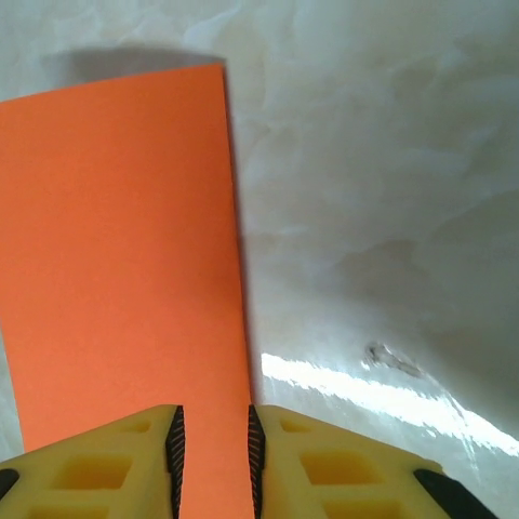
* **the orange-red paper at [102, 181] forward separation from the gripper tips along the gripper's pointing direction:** 63 mm.
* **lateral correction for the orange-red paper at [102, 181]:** Left.
